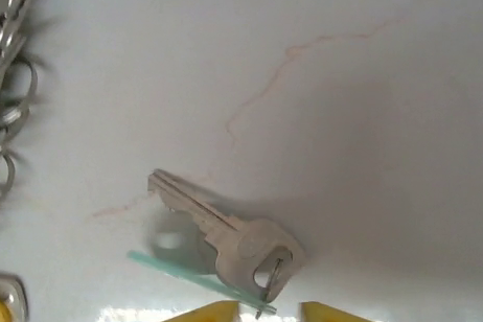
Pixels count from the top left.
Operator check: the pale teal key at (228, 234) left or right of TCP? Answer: left
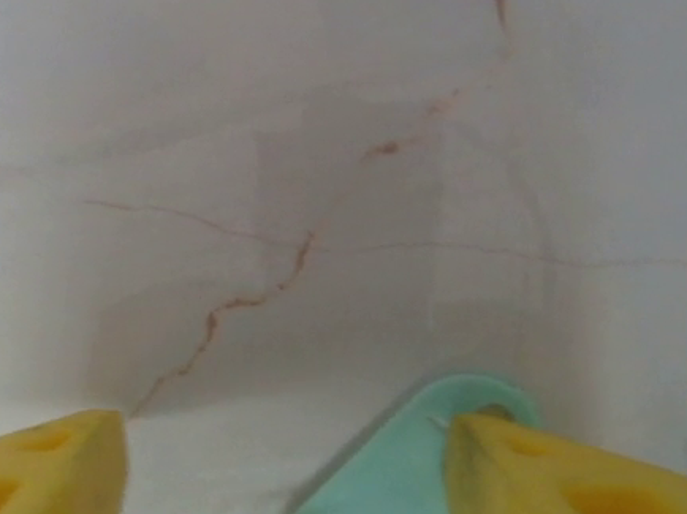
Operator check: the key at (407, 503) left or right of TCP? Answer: right
